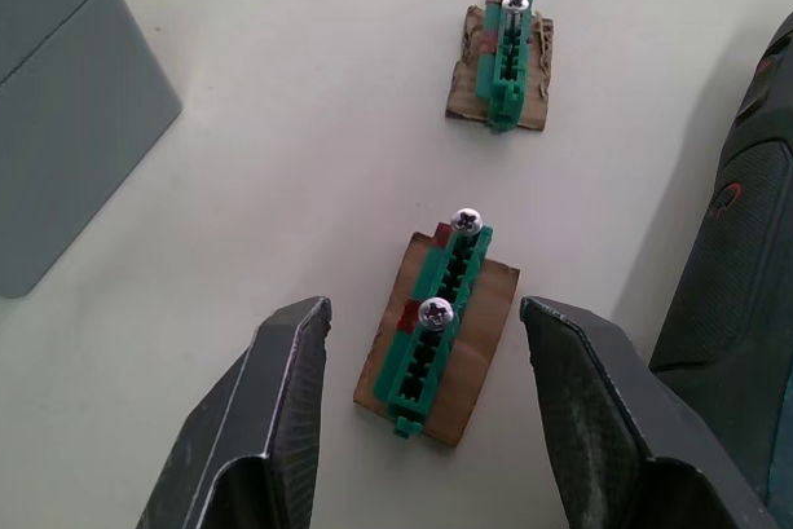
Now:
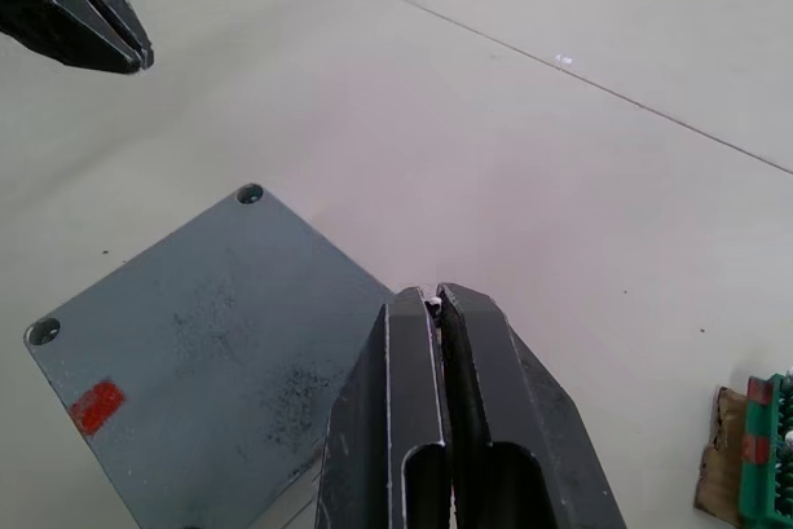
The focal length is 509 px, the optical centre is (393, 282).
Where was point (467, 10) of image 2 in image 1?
out of view
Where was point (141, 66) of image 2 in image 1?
out of view
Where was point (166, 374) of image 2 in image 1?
out of view
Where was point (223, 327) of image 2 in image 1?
out of view
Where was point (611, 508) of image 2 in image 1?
on the gripper
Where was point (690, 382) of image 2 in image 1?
[433, 7]
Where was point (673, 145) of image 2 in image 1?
out of view
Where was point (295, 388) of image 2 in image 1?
out of view
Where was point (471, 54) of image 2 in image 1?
out of view
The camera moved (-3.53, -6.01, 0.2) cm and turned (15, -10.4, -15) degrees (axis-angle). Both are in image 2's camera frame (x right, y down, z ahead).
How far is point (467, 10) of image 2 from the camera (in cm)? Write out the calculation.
Same point in image 1: out of view, so can't triangulate
Depth by eye ≈ 29.7 cm
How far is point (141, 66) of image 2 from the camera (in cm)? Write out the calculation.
Same point in image 1: out of view, so can't triangulate
Depth by eye ≈ 12.4 cm
